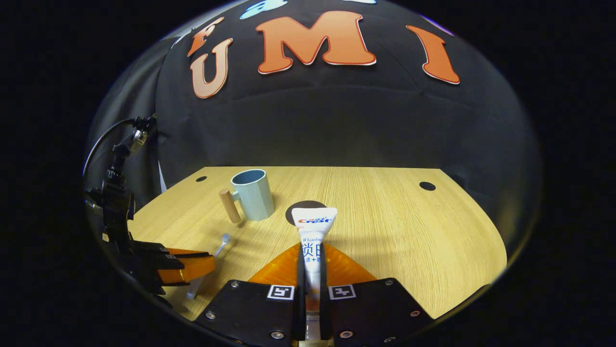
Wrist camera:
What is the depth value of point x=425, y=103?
approximately 309 millimetres
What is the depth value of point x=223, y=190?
approximately 235 millimetres
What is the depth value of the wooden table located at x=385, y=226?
approximately 249 millimetres
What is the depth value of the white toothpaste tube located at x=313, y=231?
approximately 148 millimetres
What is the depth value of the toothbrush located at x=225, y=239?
approximately 237 millimetres
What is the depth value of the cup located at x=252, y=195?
approximately 268 millimetres
